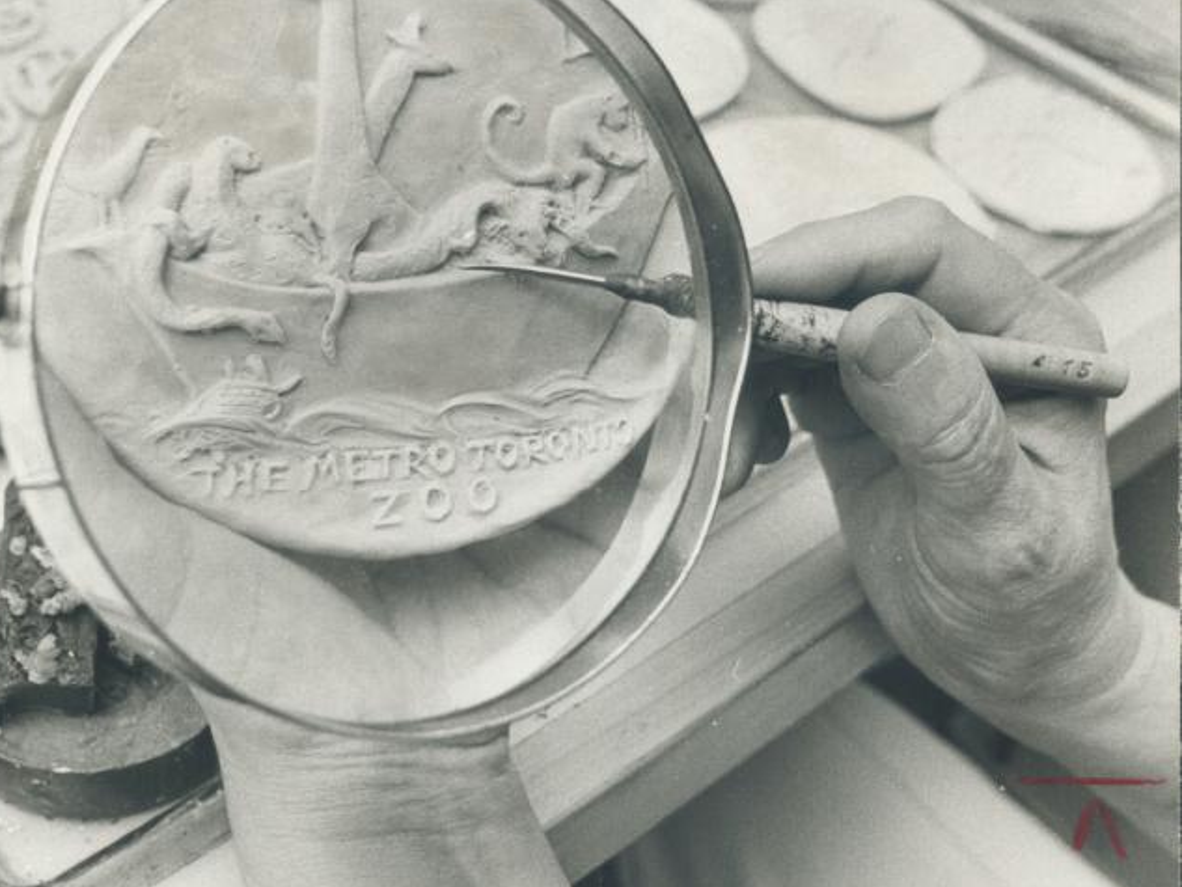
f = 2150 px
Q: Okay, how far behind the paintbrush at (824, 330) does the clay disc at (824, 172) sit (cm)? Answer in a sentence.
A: The depth gap between the paintbrush at (824, 330) and the farther clay disc at (824, 172) is 16.5 cm.
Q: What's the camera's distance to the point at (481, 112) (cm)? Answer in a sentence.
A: Along the camera's viewing axis, the point at (481, 112) is 38.0 cm out.
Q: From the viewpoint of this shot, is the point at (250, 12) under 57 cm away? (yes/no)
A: Yes
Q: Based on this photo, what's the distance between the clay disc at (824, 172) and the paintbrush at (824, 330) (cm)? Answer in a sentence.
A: A straight line from the clay disc at (824, 172) to the paintbrush at (824, 330) would be 17.2 cm long.
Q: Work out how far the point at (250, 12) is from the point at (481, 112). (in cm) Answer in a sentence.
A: Taking depth into account, the point at (250, 12) and the point at (481, 112) are 4.8 cm apart.
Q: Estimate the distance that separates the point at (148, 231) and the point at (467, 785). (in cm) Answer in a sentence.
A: The actual distance between the point at (148, 231) and the point at (467, 785) is close to 11.8 cm.
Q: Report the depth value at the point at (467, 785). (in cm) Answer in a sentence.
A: The camera is separated from the point at (467, 785) by 39.1 cm.
